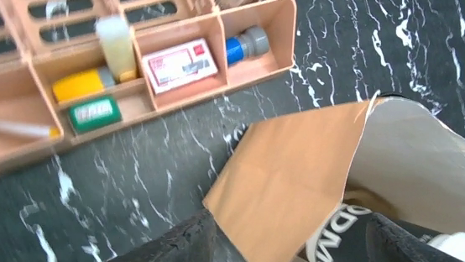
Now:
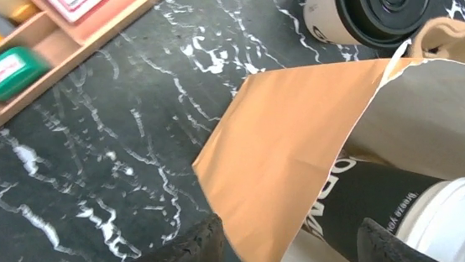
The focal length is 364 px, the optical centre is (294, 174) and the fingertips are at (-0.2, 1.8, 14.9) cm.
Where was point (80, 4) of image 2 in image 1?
[167, 82]
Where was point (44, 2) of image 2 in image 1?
[145, 73]
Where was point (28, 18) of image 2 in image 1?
[128, 80]
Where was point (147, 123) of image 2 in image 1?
[175, 185]
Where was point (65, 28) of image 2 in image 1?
[151, 95]
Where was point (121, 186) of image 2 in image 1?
[132, 232]
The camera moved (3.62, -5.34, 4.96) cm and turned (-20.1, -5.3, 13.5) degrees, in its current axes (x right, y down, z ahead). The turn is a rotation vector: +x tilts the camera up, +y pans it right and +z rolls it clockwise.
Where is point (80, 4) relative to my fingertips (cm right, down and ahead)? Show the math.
Same point in image 1: (167, 82)
Lens distortion: small
Without the rotation = (167, 82) rotated by (20.1, 5.3, -13.5) degrees = (152, -32)
Disparity in x = 152 - 80 = 72 px
Pixels from centre = 152 - 294 = -142 px
Depth = (focal length × move right - pixels from centre × move ahead) / disparity = (364 × 3.62 - (-142) × 4.96) / 72 = (1317.68 - (-704.32)) / 72 = 2022 / 72 = 28.1 cm
Right of the camera ≈ -16.8 cm
Down from the camera ≈ -13.3 cm
Offset = (right, down, depth) - fingertips = (-16.8, -13.3, 28.1) - (-0.2, 1.8, 14.9) = (-16.6, -15.1, 13.2) cm
Between the fingers? no
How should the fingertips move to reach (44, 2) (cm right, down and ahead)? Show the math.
Same point in image 1: (145, 73)
Lens distortion: small
Without the rotation = (145, 73) rotated by (20.1, 5.3, -13.5) degrees = (126, -36)
Disparity in x = 126 - 44 = 82 px
Pixels from centre = 126 - 294 = -168 px
Depth = (focal length × move right - pixels from centre × move ahead) / disparity = (364 × 3.62 - (-168) × 4.96) / 82 = (1317.68 - (-833.28)) / 82 = 2150.96 / 82 = 26.2 cm
Right of the camera ≈ -18.3 cm
Down from the camera ≈ -12.6 cm
Offset = (right, down, depth) - fingertips = (-18.3, -12.6, 26.2) - (-0.2, 1.8, 14.9) = (-18.1, -14.4, 11.3) cm
Between the fingers? no
